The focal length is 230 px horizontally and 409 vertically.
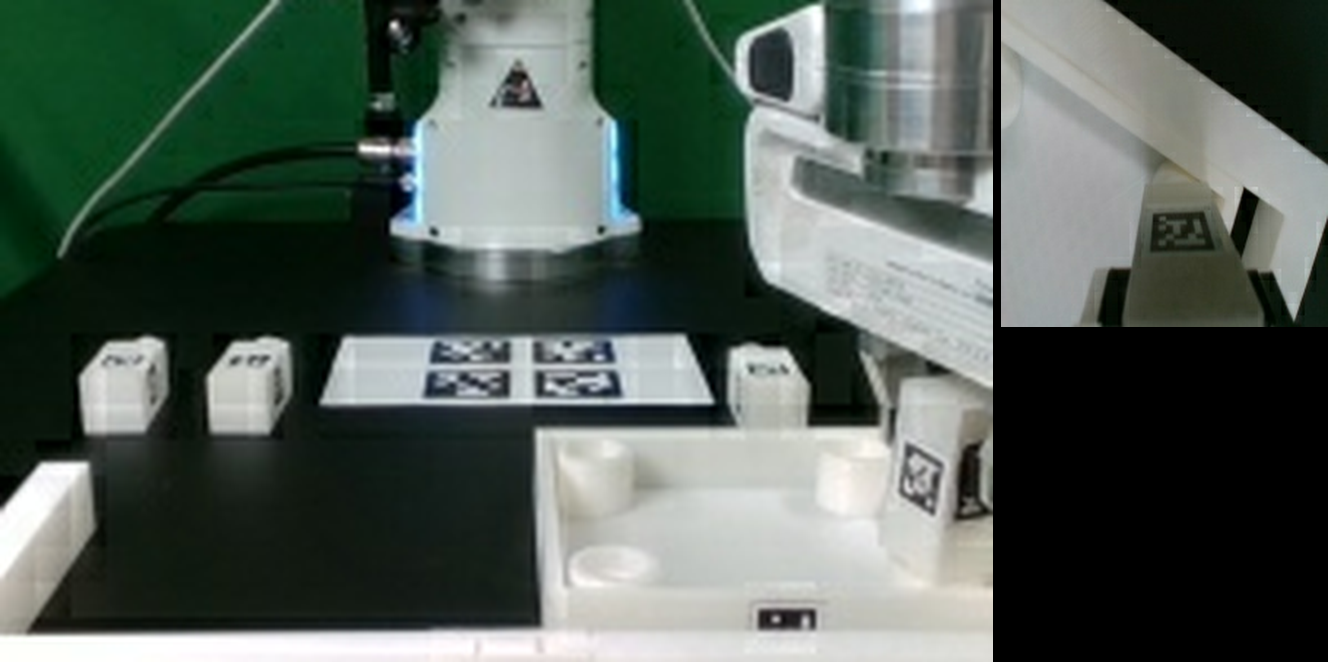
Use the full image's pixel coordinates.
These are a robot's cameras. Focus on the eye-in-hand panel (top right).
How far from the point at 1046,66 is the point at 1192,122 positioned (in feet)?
0.22

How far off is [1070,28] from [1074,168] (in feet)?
0.17

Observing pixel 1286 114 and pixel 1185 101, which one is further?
pixel 1286 114

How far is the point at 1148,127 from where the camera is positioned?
4.29 inches

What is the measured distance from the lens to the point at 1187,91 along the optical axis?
106 mm

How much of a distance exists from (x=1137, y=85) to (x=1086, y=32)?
0.03 metres

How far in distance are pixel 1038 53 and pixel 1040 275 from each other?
0.280 feet

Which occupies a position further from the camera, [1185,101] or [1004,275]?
[1004,275]

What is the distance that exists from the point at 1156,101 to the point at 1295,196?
2.79 inches

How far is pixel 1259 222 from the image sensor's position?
13.2cm

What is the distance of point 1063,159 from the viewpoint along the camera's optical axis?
139 millimetres

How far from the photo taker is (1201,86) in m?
0.10

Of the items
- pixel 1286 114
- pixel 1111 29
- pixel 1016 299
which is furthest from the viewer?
pixel 1016 299

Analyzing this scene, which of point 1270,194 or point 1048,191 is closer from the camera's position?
point 1270,194

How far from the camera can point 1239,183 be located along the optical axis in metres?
0.11

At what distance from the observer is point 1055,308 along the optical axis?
0.15 metres

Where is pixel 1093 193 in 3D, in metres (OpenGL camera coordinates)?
(-0.045, -0.011, -0.141)

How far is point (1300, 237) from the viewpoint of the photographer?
11.3cm

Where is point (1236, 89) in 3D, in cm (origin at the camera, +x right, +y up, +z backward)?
(4.0, 2.3, -13.1)

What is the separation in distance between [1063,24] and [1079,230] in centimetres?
7.2

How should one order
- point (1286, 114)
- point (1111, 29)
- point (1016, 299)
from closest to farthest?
point (1111, 29), point (1286, 114), point (1016, 299)

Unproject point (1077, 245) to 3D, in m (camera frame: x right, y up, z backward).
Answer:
(-0.056, -0.030, -0.146)

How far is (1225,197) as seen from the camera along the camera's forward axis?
11.2 cm
